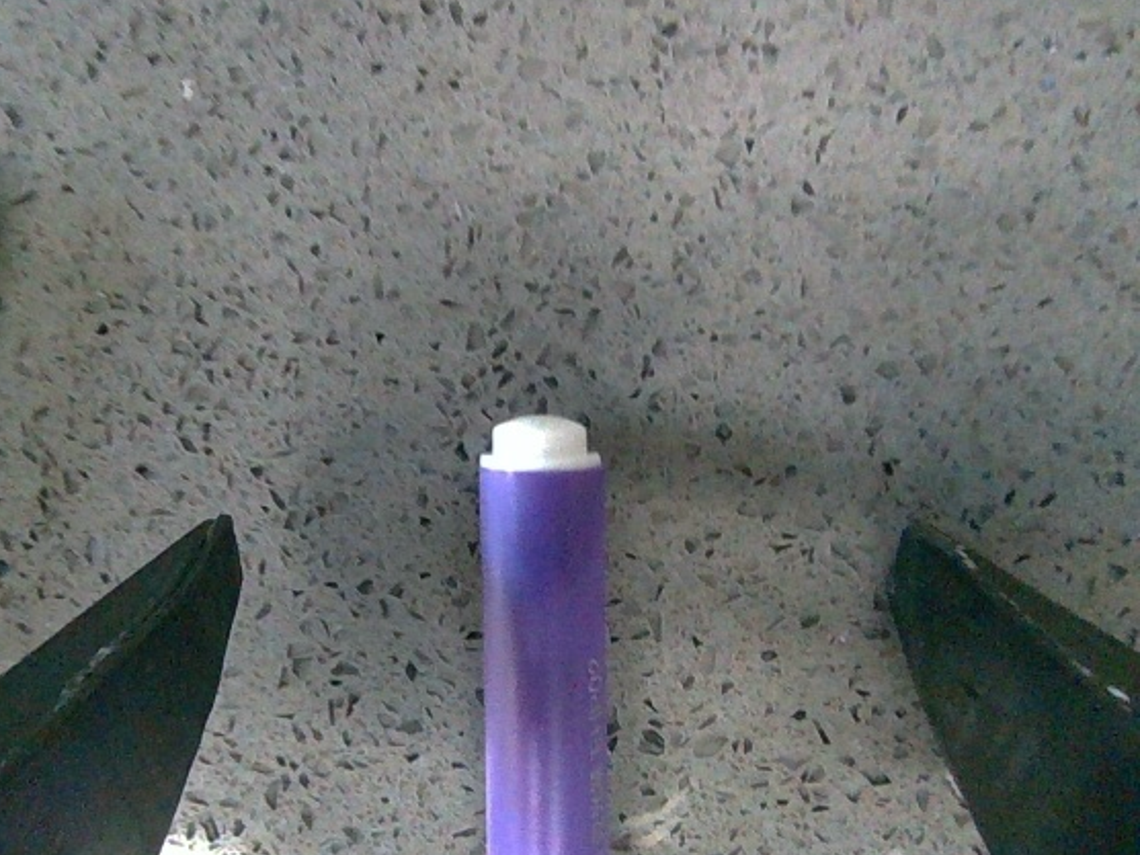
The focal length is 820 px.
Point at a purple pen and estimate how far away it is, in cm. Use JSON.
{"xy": [540, 476], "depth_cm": 9.9}
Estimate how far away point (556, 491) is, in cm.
9.9
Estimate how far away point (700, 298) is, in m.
0.11
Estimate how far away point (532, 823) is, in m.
0.10
